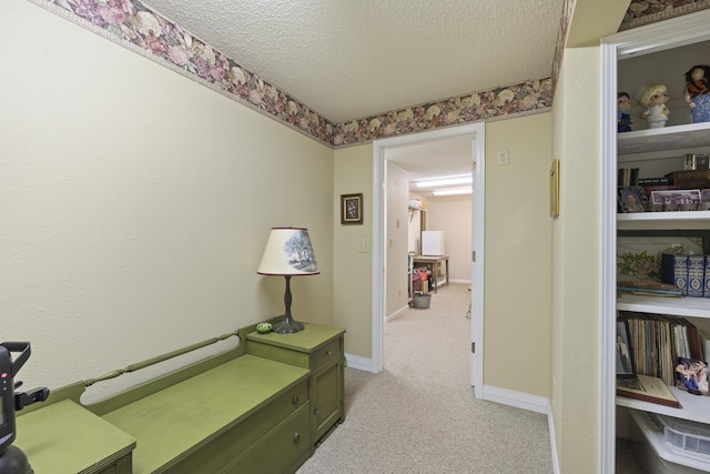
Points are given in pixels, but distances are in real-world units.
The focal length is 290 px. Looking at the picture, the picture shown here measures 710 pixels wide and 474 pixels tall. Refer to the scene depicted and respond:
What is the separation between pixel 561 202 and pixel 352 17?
135 cm

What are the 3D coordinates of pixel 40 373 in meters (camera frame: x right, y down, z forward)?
(-1.18, 0.51, 1.08)

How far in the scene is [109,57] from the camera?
1270 millimetres

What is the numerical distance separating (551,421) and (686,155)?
163 centimetres

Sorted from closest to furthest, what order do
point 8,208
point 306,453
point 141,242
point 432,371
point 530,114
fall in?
point 8,208 → point 141,242 → point 306,453 → point 530,114 → point 432,371

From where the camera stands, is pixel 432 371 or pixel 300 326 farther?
pixel 432 371

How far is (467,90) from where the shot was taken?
2.20 metres

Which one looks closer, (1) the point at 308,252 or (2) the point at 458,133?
(1) the point at 308,252

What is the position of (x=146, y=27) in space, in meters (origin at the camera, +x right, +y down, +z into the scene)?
(-1.00, -1.01, 1.39)

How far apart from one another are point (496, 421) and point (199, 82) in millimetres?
2824

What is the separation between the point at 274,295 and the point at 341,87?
5.29ft

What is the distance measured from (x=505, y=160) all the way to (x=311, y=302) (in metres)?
1.92

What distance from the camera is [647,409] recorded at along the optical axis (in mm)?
1188

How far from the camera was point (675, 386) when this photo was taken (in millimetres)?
1293

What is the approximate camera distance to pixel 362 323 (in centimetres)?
271

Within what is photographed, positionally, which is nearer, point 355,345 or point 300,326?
point 300,326

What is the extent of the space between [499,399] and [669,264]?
1394 millimetres

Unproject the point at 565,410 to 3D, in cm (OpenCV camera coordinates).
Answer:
(94, 77, 129)

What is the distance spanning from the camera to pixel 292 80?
6.69ft

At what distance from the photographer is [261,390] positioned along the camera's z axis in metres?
1.40

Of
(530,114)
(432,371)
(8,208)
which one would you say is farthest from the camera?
(432,371)

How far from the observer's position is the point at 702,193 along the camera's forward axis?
1288mm

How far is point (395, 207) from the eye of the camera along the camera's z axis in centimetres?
437
